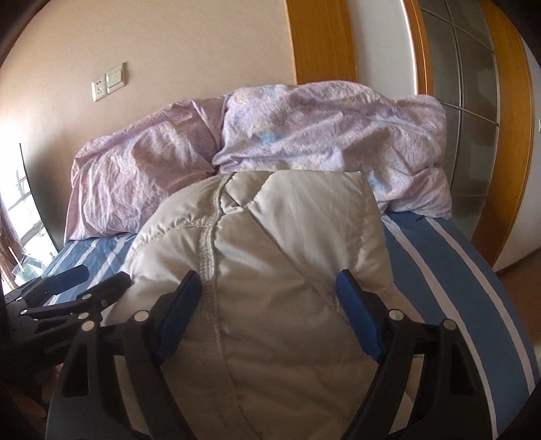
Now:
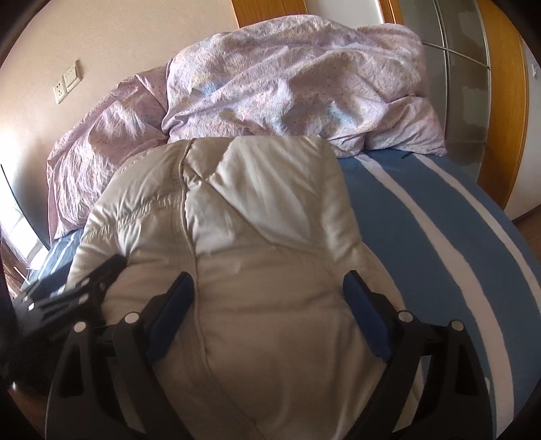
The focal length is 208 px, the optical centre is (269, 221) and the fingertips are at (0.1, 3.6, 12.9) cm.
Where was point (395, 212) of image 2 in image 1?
[410, 267]
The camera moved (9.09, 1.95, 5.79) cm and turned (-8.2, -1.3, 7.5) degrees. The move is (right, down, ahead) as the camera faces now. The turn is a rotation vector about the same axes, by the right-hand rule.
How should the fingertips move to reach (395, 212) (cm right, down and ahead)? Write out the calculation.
Same point in image 1: (410, 267)
Lens distortion: too large to triangulate
Depth by eye ≈ 23.3 cm
Right of the camera ≈ 16.2 cm
Down from the camera ≈ -1.2 cm
From the fingertips = (right, down, depth) - fingertips = (16.2, -1.2, 23.3) - (0.1, 3.6, 12.9) = (16.1, -4.8, 10.4) cm
Would the fingertips close on that exact spot? no
